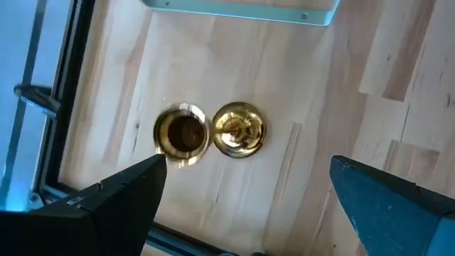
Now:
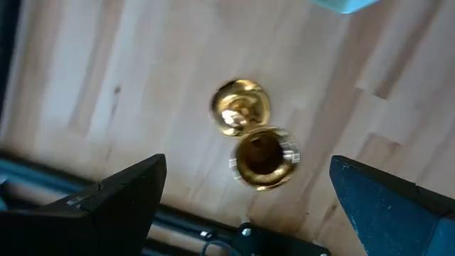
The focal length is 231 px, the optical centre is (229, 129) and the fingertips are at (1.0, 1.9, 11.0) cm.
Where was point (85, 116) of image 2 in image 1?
[115, 152]
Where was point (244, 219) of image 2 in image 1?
[259, 249]
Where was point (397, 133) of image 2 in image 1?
[430, 139]
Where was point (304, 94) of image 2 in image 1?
[300, 107]
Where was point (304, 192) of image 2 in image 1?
[324, 217]
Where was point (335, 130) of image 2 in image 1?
[345, 141]
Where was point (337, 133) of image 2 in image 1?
[349, 144]
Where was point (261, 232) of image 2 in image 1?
out of view
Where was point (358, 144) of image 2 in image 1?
[381, 154]
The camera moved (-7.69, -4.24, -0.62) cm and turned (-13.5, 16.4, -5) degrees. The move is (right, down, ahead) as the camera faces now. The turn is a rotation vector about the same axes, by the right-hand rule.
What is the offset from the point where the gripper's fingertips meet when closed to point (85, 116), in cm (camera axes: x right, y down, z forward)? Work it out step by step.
In image 1: (115, 152)
Lens distortion: small
With the camera's turn undone = (115, 152) rotated by (13.5, -16.4, 5) degrees = (15, 80)
Shift in x = 15 - 85 = -70 px
Pixels from centre = 15 - 229 = -214 px
Depth = (focal length * move right - pixels from centre * move ahead) / shift = (231 * (-7.69) - (-214) * (-0.62)) / (-70) = (-1776.39 - 132.68) / (-70) = -1909.07 / (-70) = 27.3 cm
Right of the camera = (x - centre x) * depth / focal length = (85 - 229) * 27.3 / 231 = -17.0 cm
Down from the camera = (y - centre y) * depth / focal length = (116 - 129) * 27.3 / 231 = -1.5 cm
From the fingertips = (right, down, depth) - fingertips = (-17.0, -1.5, 27.3) - (1.0, 1.9, 11.0) = (-18.0, -3.4, 16.3) cm
Between the fingers? no
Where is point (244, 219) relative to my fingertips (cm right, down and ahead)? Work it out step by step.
In image 1: (259, 249)
Lens distortion: small
With the camera's turn undone = (259, 249) rotated by (13.5, -16.4, 5) degrees = (185, 186)
Shift in x = 185 - 244 = -59 px
Pixels from centre = 185 - 229 = -44 px
Depth = (focal length * move right - pixels from centre * move ahead) / shift = (231 * (-7.69) - (-44) * (-0.62)) / (-59) = (-1776.39 - 27.28) / (-59) = -1803.67 / (-59) = 30.6 cm
Right of the camera = (x - centre x) * depth / focal length = (244 - 229) * 30.6 / 231 = 2.0 cm
Down from the camera = (y - centre y) * depth / focal length = (219 - 129) * 30.6 / 231 = 11.9 cm
From the fingertips = (right, down, depth) - fingertips = (2.0, 11.9, 30.6) - (1.0, 1.9, 11.0) = (1.0, 10.0, 19.6) cm
Between the fingers? no
